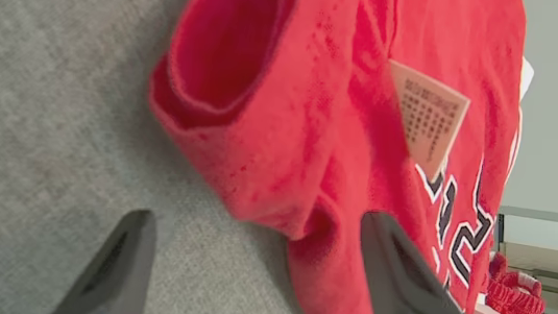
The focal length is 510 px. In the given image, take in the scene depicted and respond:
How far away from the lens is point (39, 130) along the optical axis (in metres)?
0.089

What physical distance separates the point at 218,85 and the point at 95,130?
27 mm

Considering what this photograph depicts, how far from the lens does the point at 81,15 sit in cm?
9.0

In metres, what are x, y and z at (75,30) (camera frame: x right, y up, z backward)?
(-0.036, 0.023, -0.090)

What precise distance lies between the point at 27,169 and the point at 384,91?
0.314ft

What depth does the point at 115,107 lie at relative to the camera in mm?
100

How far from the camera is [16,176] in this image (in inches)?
3.48

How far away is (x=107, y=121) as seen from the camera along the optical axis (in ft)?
0.325

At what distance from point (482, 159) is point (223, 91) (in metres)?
0.228

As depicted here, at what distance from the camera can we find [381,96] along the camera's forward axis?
146 mm

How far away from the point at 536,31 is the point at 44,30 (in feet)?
2.448

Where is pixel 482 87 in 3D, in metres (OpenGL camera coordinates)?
(0.107, 0.037, -0.281)

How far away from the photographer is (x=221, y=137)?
0.092 metres

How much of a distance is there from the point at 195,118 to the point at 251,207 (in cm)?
2.2

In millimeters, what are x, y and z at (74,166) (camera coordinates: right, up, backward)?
(-40, -2, -96)

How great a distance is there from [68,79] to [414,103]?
0.097m

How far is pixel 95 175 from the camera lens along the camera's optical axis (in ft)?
0.329

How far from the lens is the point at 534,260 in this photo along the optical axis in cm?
287.4
